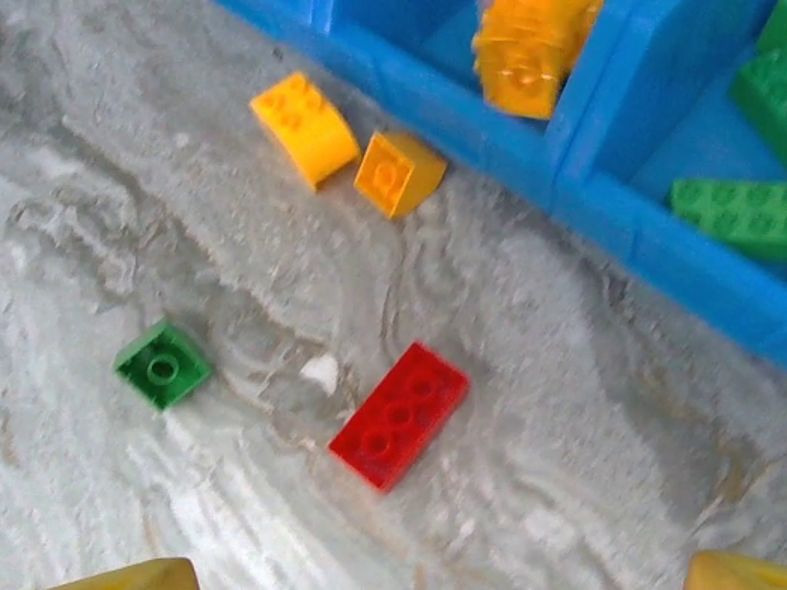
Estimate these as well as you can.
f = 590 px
### Would turning the camera left reduce the error in centring the green lego at (161, 364)?
A. no
B. yes
B

### Which way in the image would the green lego at (161, 364) need to slide to cover the red lego at (416, 398), left or right?
A. right
B. left
A

